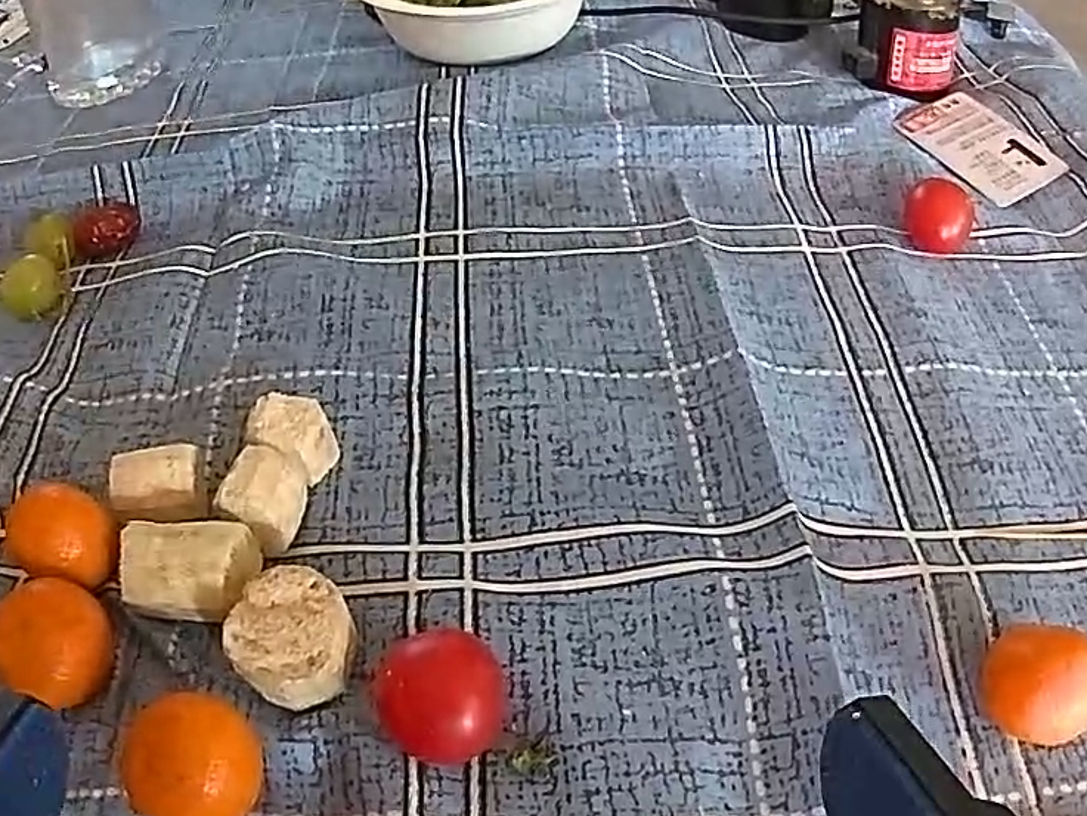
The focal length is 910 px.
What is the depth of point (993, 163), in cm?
36.4
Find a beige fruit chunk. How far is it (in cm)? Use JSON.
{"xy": [287, 639], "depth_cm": 22.1}
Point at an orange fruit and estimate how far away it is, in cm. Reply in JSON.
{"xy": [189, 766], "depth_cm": 19.5}
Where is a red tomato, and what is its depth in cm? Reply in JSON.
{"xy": [434, 679], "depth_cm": 20.9}
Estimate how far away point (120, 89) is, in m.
0.50
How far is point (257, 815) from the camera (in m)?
0.21
